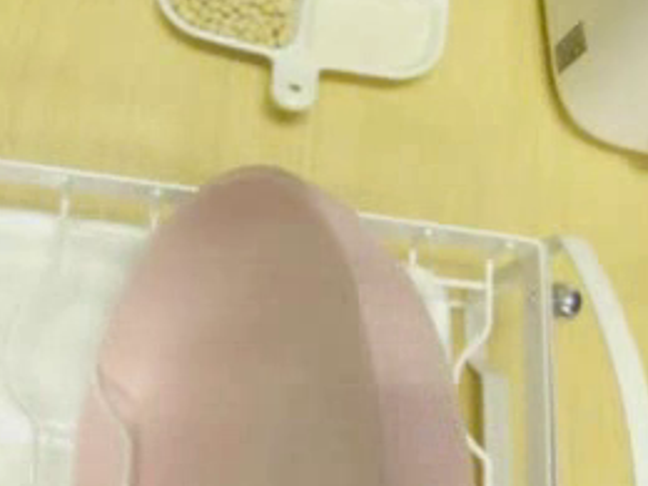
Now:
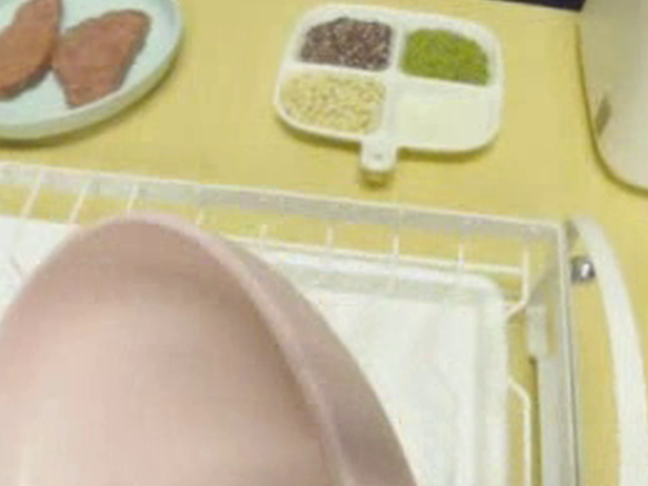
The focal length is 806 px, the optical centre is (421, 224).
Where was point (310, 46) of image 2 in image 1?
out of view
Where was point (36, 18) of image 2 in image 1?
out of view
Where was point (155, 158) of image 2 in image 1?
out of view
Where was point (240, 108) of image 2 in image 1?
out of view
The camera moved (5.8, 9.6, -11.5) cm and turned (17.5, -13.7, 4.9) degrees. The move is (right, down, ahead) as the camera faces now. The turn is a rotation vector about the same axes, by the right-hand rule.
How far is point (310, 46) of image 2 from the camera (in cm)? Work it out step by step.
Match in image 1: out of view, so can't triangulate
Estimated depth ≈ 61.3 cm
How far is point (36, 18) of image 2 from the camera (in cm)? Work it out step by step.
Match in image 1: out of view, so can't triangulate
Estimated depth ≈ 59.6 cm
